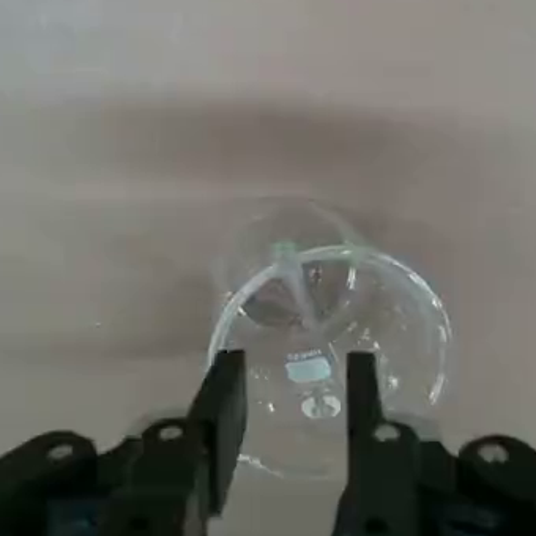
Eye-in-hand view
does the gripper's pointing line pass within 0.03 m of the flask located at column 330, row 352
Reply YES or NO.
NO.
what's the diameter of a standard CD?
12 cm
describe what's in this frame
A two-fingered black gripper is over a clear round glass vessel with a pale printed label, on a plain light surface.
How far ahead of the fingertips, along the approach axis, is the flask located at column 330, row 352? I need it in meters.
0.121 m.
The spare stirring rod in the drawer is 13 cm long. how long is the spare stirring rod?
The spare stirring rod is 13 cm long.
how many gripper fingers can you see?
Two fingers
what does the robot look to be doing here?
Reaching to grasp labware
